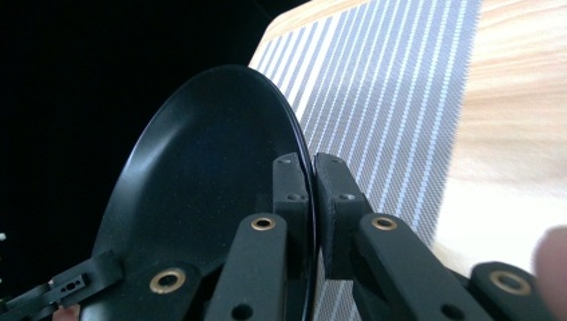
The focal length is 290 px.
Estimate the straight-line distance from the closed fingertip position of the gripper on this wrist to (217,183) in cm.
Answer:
8.7

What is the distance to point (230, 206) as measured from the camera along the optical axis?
168 millimetres

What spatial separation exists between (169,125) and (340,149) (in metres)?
0.143

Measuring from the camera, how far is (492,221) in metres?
0.160

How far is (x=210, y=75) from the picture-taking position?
192mm

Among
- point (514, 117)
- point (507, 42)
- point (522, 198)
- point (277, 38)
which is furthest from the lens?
point (277, 38)

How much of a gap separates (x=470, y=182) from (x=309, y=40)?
268 mm

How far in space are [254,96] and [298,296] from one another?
112 millimetres

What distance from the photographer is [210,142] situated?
19.7 centimetres

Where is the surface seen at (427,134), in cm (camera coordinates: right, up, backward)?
(10.4, 1.9, -20.8)

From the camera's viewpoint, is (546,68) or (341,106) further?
(341,106)

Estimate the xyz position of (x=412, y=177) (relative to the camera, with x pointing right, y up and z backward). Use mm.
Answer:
(90, -12, -201)

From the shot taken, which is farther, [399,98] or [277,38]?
[277,38]

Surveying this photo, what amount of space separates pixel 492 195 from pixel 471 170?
0.020 m

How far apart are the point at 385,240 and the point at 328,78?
0.271 m

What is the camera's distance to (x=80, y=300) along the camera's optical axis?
0.190 meters

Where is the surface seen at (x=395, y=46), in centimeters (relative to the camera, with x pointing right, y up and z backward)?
(10.4, 10.6, -26.8)

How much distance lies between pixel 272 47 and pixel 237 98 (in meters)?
0.283

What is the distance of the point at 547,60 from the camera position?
0.178 metres

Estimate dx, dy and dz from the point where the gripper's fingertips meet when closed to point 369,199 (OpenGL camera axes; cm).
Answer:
(5.5, -2.3, -10.2)

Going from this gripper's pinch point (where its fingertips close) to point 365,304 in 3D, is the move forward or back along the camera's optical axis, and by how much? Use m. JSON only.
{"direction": "back", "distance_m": 0.045}

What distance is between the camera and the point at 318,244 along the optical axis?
0.087 m

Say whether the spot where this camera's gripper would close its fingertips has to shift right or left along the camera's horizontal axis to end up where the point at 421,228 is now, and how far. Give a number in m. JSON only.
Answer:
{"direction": "right", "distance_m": 0.078}

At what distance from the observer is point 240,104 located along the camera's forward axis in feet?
0.582

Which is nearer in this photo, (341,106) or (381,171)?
(381,171)

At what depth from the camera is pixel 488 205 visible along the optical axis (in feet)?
0.540

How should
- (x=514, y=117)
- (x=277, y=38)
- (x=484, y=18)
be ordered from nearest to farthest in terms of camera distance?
(x=514, y=117) < (x=484, y=18) < (x=277, y=38)
